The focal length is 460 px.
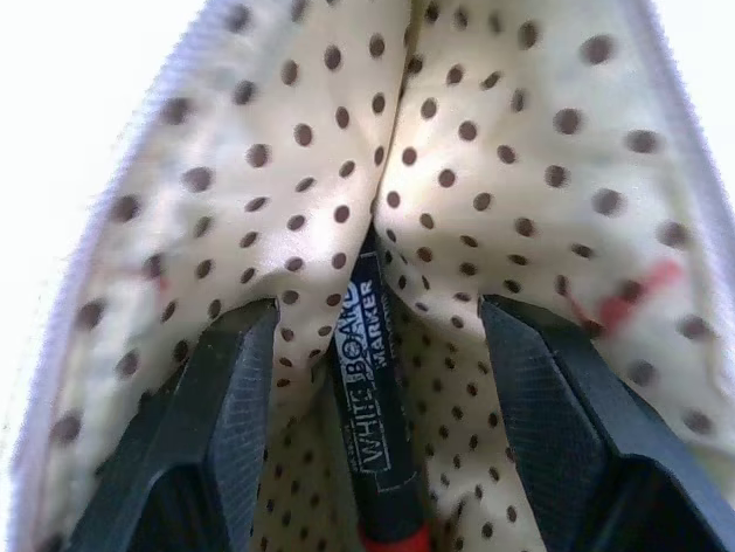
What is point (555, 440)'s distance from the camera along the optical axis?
0.070 meters

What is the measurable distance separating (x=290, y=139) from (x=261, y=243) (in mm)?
21

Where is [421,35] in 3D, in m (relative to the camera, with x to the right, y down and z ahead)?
(0.011, -0.049, 0.094)

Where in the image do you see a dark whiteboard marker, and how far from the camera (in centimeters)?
[373,392], 12.3 centimeters

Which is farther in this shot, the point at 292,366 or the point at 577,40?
the point at 292,366

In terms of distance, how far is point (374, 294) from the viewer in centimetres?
12.2

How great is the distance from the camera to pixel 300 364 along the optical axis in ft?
0.401

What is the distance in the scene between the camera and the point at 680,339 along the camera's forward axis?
0.070 meters

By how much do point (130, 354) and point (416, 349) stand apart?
85mm

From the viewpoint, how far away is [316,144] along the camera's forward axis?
0.086 m

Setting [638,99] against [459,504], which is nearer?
[638,99]

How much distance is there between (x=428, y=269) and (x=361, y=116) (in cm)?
4.0

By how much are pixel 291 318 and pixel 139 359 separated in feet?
0.147

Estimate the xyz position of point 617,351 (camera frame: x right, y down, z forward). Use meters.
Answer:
(0.042, 0.013, 0.077)

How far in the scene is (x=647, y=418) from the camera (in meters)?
0.063

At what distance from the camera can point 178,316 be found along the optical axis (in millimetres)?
75

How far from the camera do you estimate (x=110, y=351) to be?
0.211 ft

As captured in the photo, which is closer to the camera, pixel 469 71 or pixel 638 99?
pixel 638 99
